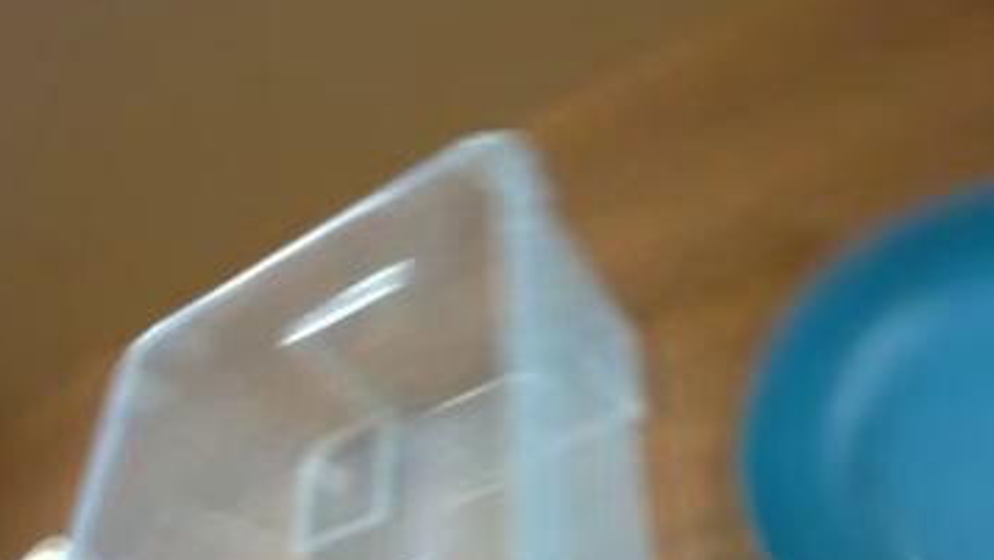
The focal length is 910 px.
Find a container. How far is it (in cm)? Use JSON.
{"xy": [366, 511], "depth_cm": 52.4}
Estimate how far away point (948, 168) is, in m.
0.436
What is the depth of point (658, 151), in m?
0.562
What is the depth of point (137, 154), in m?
0.695
